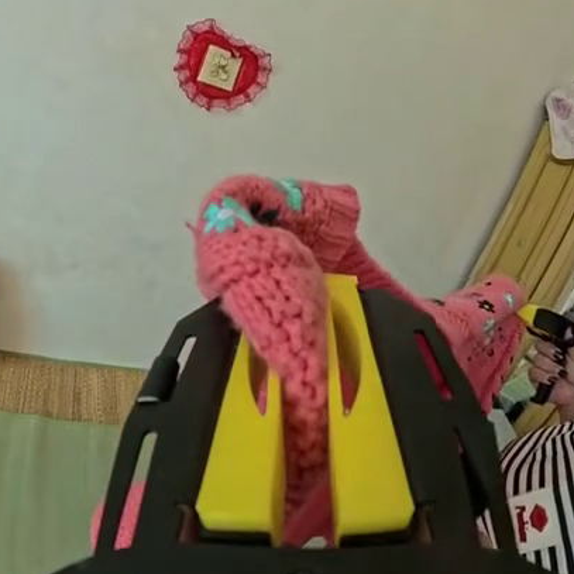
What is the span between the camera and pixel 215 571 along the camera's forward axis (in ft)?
0.161

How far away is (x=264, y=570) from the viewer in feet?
0.162

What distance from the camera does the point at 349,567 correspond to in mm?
49

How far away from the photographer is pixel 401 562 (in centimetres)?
4.9

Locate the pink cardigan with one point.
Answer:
[288, 306]

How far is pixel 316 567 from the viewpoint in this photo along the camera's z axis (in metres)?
0.049

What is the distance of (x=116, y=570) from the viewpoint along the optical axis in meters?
0.049

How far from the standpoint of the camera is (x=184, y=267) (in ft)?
4.922

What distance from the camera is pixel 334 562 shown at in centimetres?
5.0
